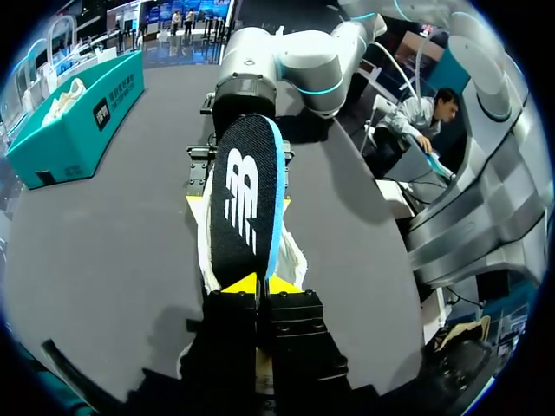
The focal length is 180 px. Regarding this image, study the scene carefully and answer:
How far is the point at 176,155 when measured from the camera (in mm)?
286

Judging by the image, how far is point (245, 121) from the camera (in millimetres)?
125

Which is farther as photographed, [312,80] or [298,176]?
[298,176]

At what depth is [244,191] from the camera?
121 mm

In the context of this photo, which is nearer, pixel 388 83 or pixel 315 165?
pixel 315 165

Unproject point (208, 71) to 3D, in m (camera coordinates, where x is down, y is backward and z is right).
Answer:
(-0.511, -0.520, -0.235)

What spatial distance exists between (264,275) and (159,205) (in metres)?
0.207

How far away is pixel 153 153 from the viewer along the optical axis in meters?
0.275

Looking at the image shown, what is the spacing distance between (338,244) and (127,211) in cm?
33.3

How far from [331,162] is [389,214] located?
17.7cm

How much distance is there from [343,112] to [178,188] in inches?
101.70

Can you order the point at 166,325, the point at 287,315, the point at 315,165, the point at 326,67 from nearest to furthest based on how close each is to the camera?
the point at 287,315 → the point at 166,325 → the point at 326,67 → the point at 315,165

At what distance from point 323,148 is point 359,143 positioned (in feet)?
5.004

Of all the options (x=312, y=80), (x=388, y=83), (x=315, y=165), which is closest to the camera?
(x=312, y=80)

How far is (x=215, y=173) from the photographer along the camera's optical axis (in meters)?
0.151

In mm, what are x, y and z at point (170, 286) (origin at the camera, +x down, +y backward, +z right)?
(96, -184, -123)

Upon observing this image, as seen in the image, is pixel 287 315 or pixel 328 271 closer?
pixel 287 315

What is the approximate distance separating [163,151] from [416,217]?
0.885 meters

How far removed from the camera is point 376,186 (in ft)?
1.260

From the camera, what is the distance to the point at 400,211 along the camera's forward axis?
28.03 inches

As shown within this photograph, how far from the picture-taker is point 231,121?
0.592 feet

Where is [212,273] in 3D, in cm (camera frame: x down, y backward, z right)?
(5.7, -14.7, -5.1)

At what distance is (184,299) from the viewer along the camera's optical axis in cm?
18.2
